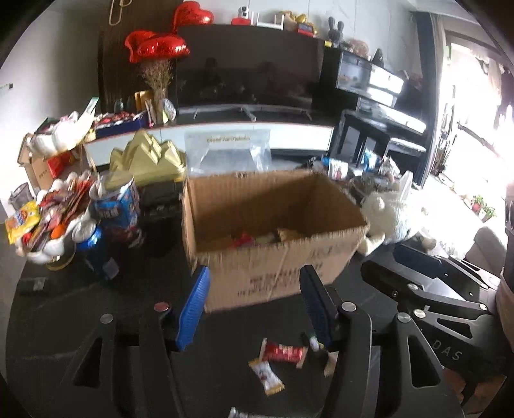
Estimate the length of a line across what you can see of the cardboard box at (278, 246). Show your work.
Actual size ≈ 20.2 cm
Edge pixels: (265, 173), (287, 296)
Apparent size = √((287 − 265)² + (296 − 173)²) = 125 px
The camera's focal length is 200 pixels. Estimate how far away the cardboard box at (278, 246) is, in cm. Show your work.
Depth = focal length × actual size / apparent size = 200 × 20.2 / 125 = 32.3 cm
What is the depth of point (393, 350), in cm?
5.0
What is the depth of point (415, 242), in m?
0.432
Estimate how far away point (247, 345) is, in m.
0.246
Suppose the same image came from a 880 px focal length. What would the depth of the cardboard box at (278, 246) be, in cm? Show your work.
Depth = focal length × actual size / apparent size = 880 × 20.2 / 125 = 142.2 cm
